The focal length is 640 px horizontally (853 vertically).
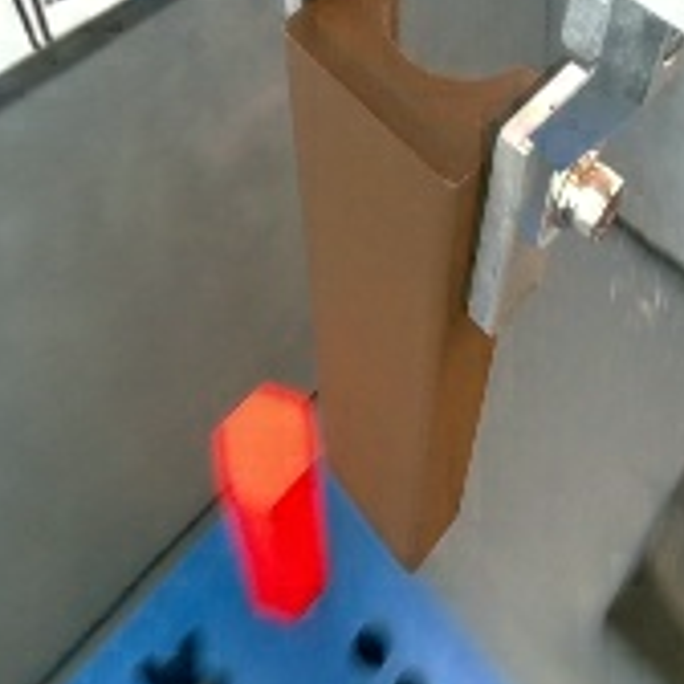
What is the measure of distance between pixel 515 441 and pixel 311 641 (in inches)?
7.18

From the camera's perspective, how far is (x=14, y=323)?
35.0 cm

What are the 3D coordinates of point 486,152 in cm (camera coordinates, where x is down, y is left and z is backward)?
(-2.6, -2.7, -11.7)

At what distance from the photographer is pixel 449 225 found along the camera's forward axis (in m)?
0.121

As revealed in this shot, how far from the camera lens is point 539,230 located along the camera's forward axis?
11.4 cm

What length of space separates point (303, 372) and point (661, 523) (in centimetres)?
24.5

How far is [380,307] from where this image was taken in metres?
0.158

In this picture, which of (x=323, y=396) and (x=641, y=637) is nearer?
(x=323, y=396)

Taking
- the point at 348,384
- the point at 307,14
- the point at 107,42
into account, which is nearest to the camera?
the point at 307,14

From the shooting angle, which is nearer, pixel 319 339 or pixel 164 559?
pixel 319 339

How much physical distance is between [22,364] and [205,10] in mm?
192

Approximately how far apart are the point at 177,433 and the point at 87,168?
0.128 meters

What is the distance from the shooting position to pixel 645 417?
0.439 metres

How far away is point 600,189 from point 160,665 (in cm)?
29.6

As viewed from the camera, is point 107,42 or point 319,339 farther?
point 107,42

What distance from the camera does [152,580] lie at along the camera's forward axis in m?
0.393

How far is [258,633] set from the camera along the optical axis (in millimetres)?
330

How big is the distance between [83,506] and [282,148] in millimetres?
207

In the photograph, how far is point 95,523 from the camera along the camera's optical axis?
0.376 metres

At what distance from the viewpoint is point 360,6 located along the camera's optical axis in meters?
0.140

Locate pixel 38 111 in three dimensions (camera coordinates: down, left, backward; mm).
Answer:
(-95, 166, -353)

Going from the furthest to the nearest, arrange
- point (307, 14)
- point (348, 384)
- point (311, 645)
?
1. point (311, 645)
2. point (348, 384)
3. point (307, 14)

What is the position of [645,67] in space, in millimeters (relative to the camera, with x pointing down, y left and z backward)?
(-31, -45, -92)
